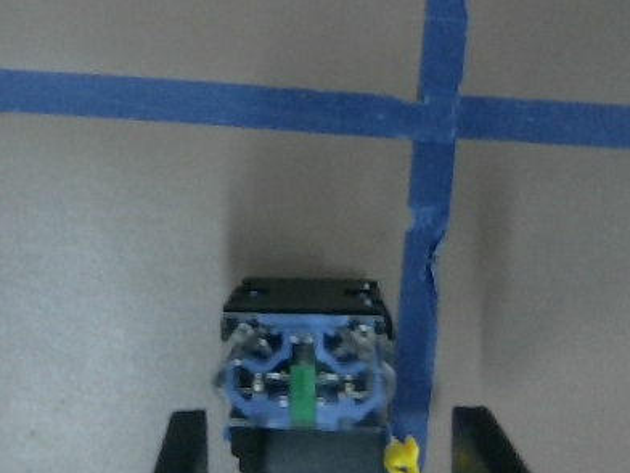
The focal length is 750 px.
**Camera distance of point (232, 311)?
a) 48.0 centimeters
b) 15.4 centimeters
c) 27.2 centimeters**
b

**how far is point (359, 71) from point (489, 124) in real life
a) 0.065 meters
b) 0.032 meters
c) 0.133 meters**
b

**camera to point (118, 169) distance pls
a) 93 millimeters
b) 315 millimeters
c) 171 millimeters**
c

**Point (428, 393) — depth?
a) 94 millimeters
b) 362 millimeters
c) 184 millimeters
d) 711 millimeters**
c

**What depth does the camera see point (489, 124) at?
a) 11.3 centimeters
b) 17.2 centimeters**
b

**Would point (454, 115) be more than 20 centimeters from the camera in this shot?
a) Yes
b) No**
b

